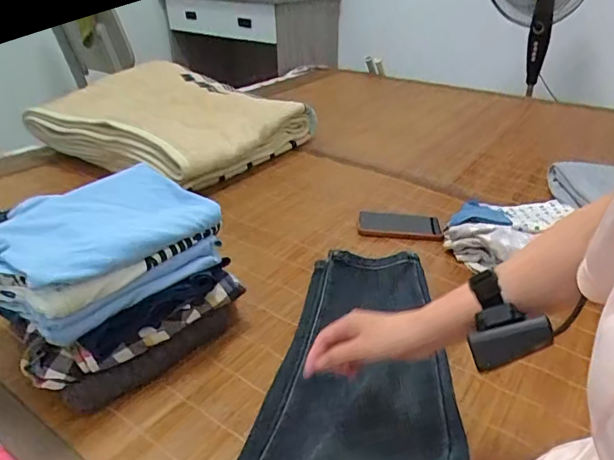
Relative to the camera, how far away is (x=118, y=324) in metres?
0.557

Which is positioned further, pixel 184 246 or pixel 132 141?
pixel 132 141

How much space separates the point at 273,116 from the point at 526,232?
850mm

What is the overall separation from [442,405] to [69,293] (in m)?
0.411

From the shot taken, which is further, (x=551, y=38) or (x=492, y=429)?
(x=551, y=38)

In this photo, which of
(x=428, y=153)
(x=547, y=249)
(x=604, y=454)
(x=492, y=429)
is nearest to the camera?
(x=604, y=454)

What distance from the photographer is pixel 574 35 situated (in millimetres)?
1414

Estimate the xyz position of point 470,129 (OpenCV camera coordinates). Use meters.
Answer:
(0.490, -0.302, 1.386)

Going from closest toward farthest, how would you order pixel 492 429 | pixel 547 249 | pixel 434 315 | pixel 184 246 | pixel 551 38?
pixel 547 249, pixel 434 315, pixel 492 429, pixel 184 246, pixel 551 38

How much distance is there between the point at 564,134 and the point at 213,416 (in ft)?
4.288

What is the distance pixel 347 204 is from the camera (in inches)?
39.20

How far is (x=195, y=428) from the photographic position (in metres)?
0.539

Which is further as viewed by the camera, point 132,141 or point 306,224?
point 132,141

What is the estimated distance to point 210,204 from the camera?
25.15 inches

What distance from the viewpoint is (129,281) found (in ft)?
1.803

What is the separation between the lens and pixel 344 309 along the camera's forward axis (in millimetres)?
688

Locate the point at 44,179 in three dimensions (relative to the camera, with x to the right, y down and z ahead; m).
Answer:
(-0.605, -0.116, 1.131)

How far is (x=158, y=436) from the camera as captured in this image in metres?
0.531

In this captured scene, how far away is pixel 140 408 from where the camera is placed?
0.561m

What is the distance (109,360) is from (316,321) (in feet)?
0.870

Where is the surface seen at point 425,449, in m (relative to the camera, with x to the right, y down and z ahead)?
(0.120, 0.223, 0.473)

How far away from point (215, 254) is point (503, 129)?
110.6 cm

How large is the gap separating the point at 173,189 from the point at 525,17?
129.2 cm
